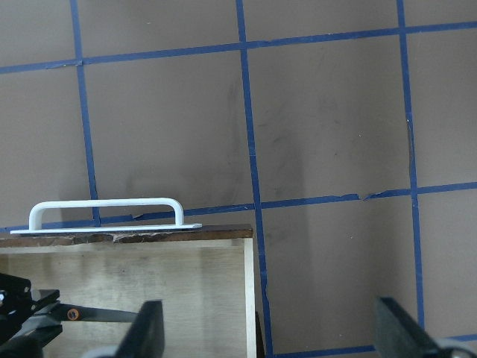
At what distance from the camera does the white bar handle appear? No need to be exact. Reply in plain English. Depth: 373 millimetres.
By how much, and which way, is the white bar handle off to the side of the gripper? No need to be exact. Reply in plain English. Looks like 232 millimetres left.
